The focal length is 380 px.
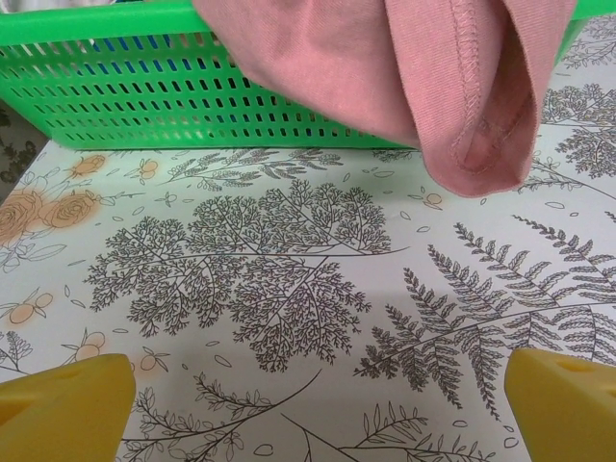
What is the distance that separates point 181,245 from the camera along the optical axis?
19.8cm

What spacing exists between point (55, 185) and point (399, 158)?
21.9 centimetres

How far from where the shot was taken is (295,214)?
0.665 ft

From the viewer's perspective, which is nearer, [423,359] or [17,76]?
[423,359]

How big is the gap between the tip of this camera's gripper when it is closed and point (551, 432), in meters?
0.052

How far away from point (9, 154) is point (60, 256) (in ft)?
0.597

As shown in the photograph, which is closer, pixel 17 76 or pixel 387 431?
pixel 387 431

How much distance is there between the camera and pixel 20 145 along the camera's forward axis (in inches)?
12.88

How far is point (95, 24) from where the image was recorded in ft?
0.473

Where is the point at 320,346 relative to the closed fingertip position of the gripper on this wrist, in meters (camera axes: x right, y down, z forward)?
(0.002, 0.014, 0.064)

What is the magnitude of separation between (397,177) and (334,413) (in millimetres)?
127

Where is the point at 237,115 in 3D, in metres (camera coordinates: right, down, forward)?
(-0.040, -0.063, 0.202)

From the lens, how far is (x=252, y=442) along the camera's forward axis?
13.8cm

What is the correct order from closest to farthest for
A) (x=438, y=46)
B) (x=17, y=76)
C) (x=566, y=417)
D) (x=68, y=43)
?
(x=566, y=417)
(x=438, y=46)
(x=68, y=43)
(x=17, y=76)

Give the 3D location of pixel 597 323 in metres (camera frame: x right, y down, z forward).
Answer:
(0.116, 0.037, 0.150)

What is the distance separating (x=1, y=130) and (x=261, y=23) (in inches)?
12.30

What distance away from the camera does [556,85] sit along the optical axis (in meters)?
0.244

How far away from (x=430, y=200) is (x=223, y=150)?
132 mm

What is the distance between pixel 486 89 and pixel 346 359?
0.111 metres

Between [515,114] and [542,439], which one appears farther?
[515,114]

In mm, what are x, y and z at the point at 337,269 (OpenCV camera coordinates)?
(12, 18, 179)

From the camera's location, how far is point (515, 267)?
169mm

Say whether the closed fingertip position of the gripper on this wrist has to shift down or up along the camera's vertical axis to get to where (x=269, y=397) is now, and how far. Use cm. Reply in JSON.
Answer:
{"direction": "down", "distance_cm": 3.1}

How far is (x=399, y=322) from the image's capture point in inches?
6.29

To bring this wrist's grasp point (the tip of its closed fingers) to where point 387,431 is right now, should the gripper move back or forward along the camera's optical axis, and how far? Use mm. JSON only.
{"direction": "forward", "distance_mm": 42}

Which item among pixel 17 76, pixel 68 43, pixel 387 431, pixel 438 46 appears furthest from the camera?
pixel 17 76

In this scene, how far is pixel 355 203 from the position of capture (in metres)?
0.202
